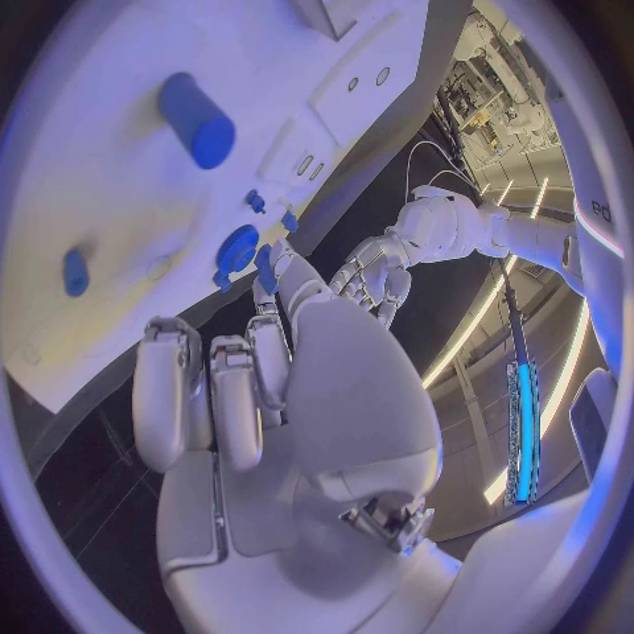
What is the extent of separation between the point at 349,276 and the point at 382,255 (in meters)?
0.06

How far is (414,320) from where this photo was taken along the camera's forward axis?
1023 millimetres

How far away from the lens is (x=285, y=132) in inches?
4.67

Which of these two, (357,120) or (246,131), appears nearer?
(246,131)

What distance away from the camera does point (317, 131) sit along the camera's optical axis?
143 millimetres

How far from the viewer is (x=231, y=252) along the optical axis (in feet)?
0.60

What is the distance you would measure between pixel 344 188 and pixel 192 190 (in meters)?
0.38

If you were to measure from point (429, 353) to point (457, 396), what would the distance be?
214.5 cm

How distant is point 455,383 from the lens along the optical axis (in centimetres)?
241.4

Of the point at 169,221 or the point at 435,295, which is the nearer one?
the point at 169,221

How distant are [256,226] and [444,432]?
331.0cm

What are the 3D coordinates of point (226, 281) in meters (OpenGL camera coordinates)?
(-0.110, 0.036, -0.216)

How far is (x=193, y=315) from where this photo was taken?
23.3cm

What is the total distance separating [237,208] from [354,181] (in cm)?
36.8

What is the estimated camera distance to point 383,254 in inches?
9.79

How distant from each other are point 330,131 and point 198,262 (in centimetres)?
17.8

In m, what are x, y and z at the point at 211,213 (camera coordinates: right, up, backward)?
(-0.084, 0.070, -0.127)

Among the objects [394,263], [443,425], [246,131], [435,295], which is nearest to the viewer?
[246,131]

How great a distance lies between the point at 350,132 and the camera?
18.1 centimetres

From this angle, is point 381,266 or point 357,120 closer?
point 357,120

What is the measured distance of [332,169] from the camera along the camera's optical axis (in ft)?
0.82

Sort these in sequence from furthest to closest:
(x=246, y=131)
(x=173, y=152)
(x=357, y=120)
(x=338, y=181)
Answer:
(x=338, y=181), (x=357, y=120), (x=246, y=131), (x=173, y=152)

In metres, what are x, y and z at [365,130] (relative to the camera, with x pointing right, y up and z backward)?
(0.080, 0.221, -0.202)
